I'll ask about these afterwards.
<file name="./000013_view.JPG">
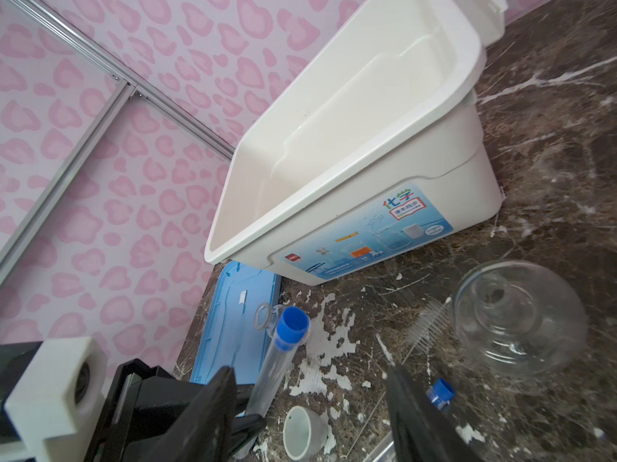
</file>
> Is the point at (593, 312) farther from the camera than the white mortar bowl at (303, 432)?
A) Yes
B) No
B)
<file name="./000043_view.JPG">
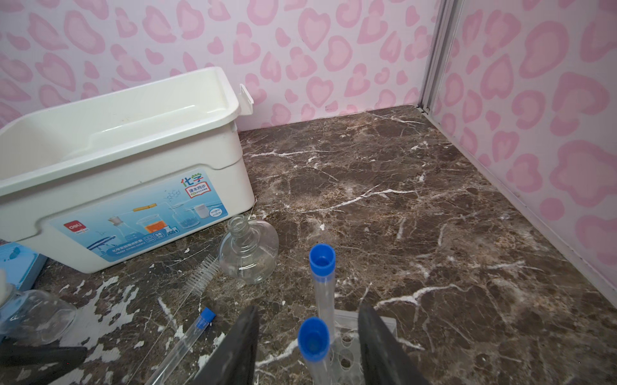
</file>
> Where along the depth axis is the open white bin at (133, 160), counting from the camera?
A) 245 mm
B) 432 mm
A)
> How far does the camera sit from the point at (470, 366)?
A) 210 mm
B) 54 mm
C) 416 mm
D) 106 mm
A)
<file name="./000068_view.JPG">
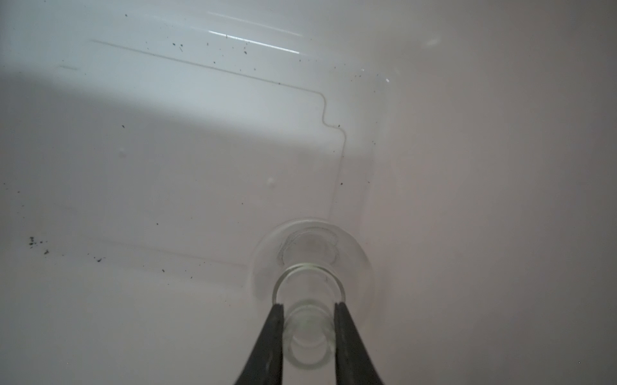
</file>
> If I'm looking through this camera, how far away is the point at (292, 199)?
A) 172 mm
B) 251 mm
A)
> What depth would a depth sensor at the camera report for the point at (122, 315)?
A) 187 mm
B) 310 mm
A)
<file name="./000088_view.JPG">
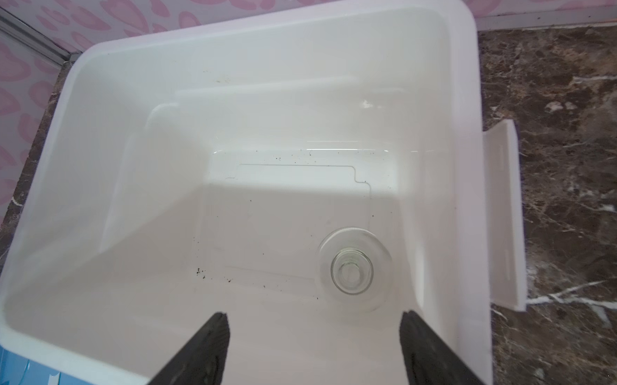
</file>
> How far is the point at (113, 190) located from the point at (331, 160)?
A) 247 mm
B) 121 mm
A)
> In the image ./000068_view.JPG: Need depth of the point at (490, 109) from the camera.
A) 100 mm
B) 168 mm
B)
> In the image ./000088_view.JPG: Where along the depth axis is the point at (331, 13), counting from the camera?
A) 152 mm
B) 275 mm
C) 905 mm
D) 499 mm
A)
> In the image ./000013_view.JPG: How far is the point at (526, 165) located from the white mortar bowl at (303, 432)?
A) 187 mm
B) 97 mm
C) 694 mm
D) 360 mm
D)
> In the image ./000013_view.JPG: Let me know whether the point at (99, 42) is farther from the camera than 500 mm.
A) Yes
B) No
A)
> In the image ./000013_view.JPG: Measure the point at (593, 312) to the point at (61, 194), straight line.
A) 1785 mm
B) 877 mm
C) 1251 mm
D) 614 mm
B)
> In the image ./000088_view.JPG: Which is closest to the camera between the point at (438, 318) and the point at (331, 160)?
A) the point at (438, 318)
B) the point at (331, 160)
A)
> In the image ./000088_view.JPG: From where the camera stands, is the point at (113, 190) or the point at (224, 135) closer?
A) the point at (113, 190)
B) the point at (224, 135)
A)
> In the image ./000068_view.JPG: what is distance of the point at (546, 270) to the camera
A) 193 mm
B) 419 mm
A)
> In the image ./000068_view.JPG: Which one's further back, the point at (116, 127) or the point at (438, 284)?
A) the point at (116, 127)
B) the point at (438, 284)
B)
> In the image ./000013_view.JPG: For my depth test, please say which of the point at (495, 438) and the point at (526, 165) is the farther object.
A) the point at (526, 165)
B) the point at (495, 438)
A)
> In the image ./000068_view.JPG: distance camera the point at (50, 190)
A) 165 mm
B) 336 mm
A)
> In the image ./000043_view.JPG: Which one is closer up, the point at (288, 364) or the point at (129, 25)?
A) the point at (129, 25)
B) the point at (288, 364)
B)
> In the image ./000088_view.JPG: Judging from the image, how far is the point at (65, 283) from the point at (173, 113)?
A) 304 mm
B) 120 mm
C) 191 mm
C)
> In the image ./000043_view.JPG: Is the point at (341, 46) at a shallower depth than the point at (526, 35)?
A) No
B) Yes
A)
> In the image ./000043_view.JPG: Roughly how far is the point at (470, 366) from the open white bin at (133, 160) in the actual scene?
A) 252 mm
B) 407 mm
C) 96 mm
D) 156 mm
B)
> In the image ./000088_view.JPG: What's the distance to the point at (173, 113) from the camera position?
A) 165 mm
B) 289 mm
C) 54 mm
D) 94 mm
B)
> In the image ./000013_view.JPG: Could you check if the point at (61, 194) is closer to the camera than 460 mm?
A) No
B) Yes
A)
